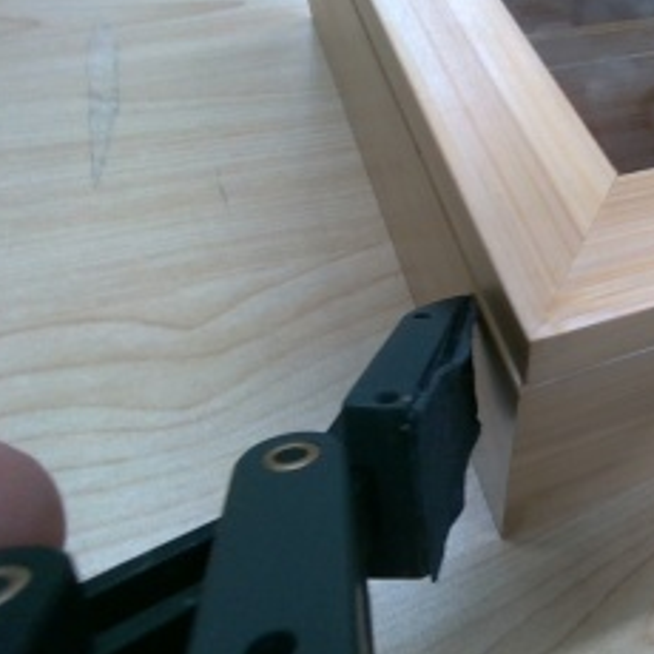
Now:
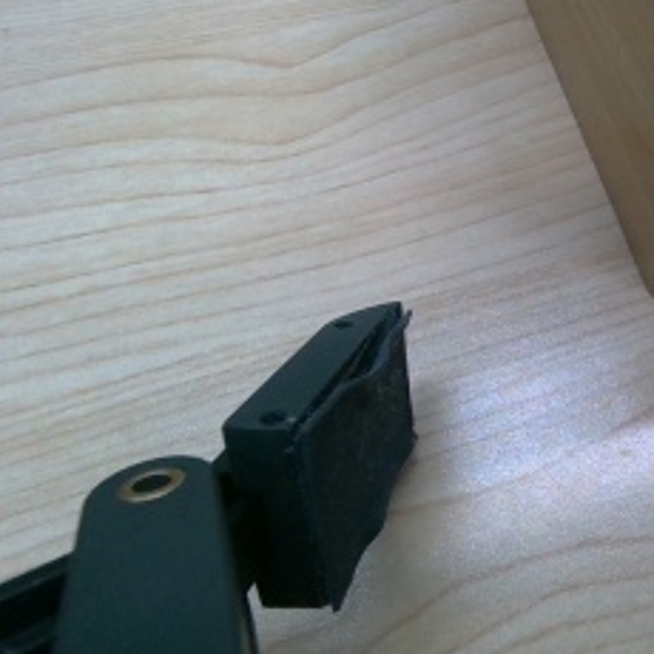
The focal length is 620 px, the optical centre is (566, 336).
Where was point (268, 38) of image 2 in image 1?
[169, 299]
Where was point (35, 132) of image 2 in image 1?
out of view
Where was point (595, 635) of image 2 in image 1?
out of view
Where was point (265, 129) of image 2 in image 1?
[169, 394]
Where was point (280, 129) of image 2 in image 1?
[182, 394]
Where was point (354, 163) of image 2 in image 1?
[251, 425]
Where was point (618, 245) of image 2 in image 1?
[476, 493]
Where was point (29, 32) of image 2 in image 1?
out of view
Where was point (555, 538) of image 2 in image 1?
out of view
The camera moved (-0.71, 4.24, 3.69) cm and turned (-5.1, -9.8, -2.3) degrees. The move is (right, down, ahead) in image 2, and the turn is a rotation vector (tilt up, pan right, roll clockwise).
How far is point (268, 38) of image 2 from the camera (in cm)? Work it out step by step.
In image 1: (169, 299)
Lens distortion: small
Without the rotation = (169, 299) rotated by (5.1, 9.8, 2.3) degrees = (305, 236)
Shift in y = 236 − 38 = 198 px
Pixels from centre = 236 − 336 = -100 px
Depth = (focal length × move down − pixels from centre × move ahead) / shift = (620 × 4.24 − (-100) × 3.69) / 198 = (2628.8 − (-369)) / 198 = 2997.8 / 198 = 15.1 cm
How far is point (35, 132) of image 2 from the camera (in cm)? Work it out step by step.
In image 1: out of view, so can't triangulate
Depth by eye ≈ 13.4 cm
